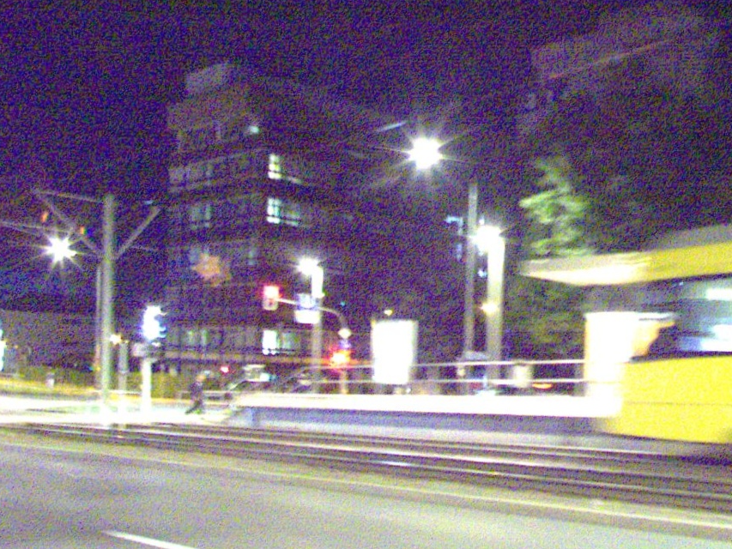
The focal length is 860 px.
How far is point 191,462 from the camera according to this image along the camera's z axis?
15049mm

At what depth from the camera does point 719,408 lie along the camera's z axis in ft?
39.3

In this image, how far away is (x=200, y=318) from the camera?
272ft

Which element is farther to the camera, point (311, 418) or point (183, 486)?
point (311, 418)

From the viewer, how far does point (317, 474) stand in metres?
13.2

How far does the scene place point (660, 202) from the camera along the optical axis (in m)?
30.8

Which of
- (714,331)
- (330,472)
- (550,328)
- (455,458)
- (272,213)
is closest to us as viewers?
(714,331)

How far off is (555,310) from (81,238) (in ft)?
72.8

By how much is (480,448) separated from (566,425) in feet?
6.56

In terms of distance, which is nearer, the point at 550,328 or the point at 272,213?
the point at 550,328

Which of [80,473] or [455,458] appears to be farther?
[455,458]

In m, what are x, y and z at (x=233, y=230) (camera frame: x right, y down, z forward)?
(-11.60, -3.69, 81.23)

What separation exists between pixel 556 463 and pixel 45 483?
27.0ft

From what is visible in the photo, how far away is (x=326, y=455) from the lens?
17100 millimetres

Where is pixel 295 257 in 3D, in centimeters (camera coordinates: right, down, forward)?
(-619, -141, 8134)

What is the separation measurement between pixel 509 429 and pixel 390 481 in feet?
27.3

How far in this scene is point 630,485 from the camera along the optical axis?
37.2 feet

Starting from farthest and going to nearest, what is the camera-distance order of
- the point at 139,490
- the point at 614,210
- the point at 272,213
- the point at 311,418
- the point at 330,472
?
the point at 272,213 > the point at 614,210 > the point at 311,418 > the point at 330,472 > the point at 139,490

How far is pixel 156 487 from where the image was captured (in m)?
11.7

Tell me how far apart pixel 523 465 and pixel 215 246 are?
2775 inches

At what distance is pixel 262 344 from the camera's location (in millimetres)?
77710

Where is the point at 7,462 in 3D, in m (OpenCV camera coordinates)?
(-6.26, 3.28, 16.08)

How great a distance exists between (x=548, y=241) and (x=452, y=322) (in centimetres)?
1341
